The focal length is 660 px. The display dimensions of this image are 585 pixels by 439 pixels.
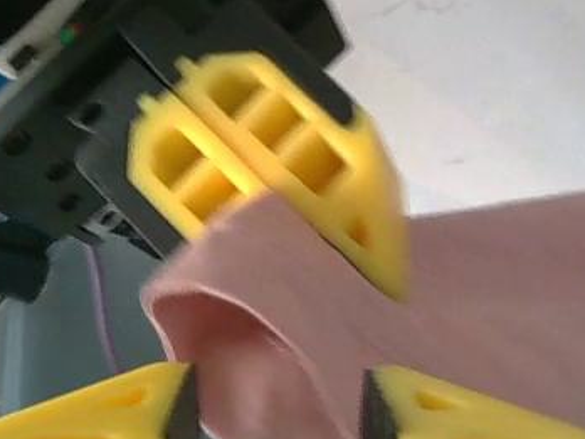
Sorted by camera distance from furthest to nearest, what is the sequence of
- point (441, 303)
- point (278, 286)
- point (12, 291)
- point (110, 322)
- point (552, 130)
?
point (12, 291), point (110, 322), point (552, 130), point (441, 303), point (278, 286)

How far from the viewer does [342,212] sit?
13.4 centimetres

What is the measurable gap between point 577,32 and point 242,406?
360 mm

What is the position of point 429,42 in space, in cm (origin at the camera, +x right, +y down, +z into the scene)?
(10.3, -13.3, 49.2)

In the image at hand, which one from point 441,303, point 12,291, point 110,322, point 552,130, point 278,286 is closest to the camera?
point 278,286

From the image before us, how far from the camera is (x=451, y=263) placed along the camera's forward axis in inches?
6.02

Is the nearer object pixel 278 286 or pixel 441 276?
pixel 278 286

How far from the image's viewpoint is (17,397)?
2.585 feet

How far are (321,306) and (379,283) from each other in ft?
0.058

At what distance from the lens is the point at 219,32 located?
0.140 meters

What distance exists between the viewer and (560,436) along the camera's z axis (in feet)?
0.240

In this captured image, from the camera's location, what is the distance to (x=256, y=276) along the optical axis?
115 mm

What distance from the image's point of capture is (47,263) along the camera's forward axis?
0.860 meters

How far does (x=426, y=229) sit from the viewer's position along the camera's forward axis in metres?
0.154

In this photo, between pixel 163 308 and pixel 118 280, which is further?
pixel 118 280

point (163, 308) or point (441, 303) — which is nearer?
point (163, 308)

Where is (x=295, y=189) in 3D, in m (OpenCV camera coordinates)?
(0.000, -0.006, 0.134)

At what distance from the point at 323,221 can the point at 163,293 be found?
0.035 metres

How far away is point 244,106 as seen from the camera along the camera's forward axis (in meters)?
0.142

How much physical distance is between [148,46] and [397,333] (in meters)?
0.080

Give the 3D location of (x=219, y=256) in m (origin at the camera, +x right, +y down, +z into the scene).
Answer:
(-0.013, 0.006, 0.116)

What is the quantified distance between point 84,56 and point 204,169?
0.128 feet
